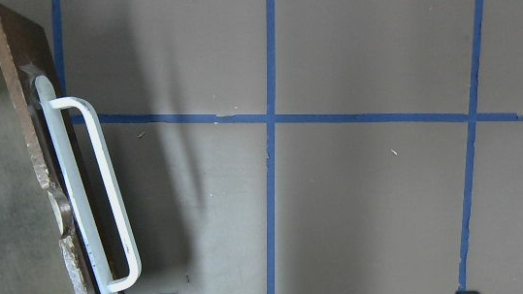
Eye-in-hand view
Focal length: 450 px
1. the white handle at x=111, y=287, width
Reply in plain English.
Side to side, the width of the white handle at x=111, y=287 is about 37 mm.
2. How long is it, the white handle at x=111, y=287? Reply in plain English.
The object referred to as the white handle at x=111, y=287 is roughly 163 mm long.
